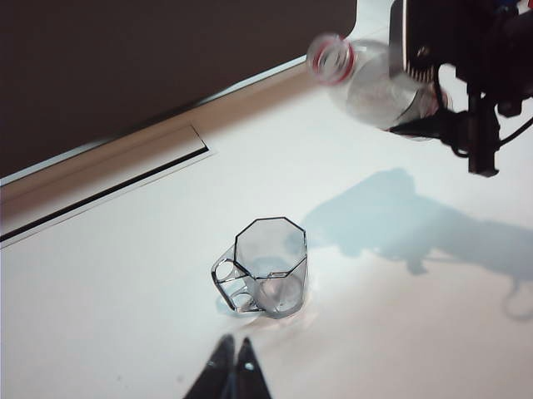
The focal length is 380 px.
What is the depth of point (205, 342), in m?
0.44
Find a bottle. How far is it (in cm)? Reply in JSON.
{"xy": [352, 68], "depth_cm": 29.2}
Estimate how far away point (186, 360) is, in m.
0.43
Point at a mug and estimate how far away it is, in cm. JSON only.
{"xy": [263, 280], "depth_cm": 37.5}
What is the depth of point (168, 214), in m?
0.58
